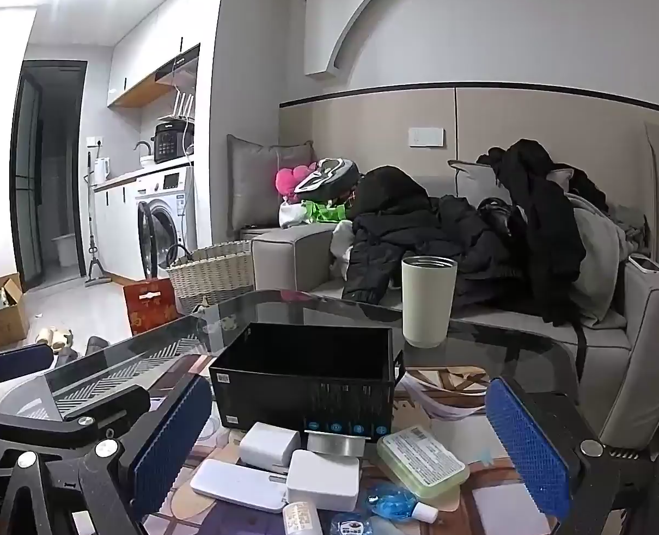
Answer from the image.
Q1. How far off is the spot at pixel (x=539, y=372) from the spot at pixel (x=436, y=266)? I need it in m.
A1. 0.23

Q2. In this photo, does the spot at pixel (x=436, y=266) lie less than 0.22m from the point the shot was taken from? (Y/N)
A2. N.

Q3. Distance of the spot at pixel (x=539, y=372) from the lens? I need it in m.
A3. 0.39

Q4. What's the depth to the spot at pixel (x=127, y=142)? I need it in m.
A4. 2.69

Q5. Guess how far the spot at pixel (x=141, y=91) is from the lens. I need it in m.
A5. 2.30

Q6. Does the spot at pixel (x=358, y=253) lie beyond 1.7m of the camera? (Y/N)
A6. N.

Q7. What's the z-distance of the spot at pixel (x=320, y=91) from the camera? I need it in m.
A7. 1.71

Q8. How far back from the lens is the spot at pixel (x=525, y=139)? I need it in m.
A8. 1.20

